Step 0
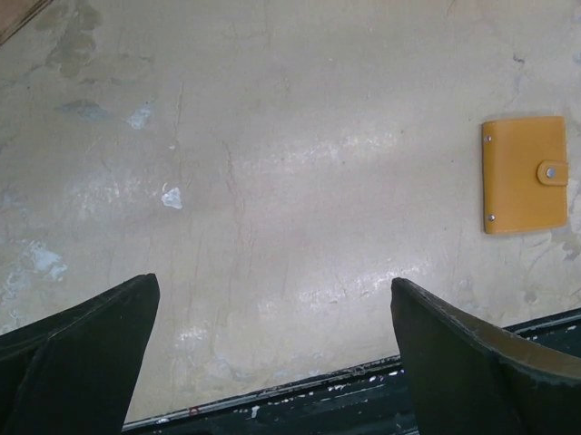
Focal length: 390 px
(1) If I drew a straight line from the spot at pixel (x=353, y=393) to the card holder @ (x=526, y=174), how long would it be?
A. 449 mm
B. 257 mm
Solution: B
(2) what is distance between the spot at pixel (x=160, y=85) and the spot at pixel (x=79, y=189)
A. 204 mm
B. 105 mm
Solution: B
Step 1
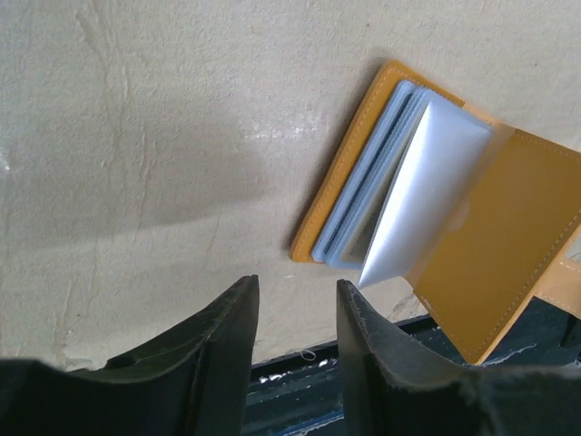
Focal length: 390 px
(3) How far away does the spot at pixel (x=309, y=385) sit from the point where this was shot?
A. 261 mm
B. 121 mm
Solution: A
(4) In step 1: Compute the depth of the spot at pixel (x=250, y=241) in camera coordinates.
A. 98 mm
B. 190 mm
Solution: B
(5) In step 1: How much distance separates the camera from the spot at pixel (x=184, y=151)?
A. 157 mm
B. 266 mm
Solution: A
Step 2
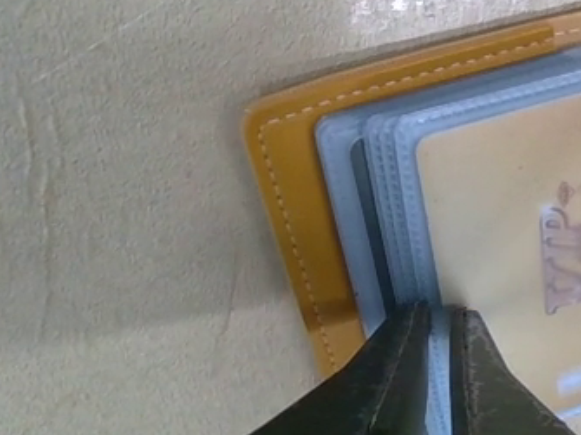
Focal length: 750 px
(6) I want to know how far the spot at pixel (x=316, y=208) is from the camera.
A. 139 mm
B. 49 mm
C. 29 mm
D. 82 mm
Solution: A
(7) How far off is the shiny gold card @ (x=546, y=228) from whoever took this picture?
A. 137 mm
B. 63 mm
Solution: A
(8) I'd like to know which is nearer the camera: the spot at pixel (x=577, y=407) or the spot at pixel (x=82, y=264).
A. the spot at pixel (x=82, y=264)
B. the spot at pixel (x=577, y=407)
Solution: A
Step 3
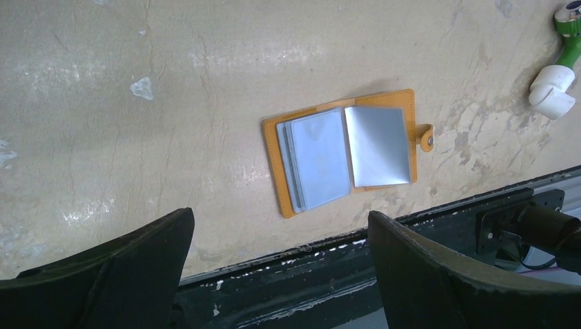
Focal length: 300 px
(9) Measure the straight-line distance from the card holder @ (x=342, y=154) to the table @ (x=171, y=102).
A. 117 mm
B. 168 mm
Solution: B
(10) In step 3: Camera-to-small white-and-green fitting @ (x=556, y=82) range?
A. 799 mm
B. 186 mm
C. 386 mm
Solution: C
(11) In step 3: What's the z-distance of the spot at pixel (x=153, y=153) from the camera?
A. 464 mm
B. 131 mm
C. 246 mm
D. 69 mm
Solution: C
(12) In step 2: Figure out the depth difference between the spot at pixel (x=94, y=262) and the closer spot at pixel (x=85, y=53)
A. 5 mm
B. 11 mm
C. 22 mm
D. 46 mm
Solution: C
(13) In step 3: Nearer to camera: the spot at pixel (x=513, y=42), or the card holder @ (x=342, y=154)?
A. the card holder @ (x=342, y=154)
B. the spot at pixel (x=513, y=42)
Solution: A
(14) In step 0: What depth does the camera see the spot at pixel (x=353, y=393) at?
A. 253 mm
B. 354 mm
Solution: B
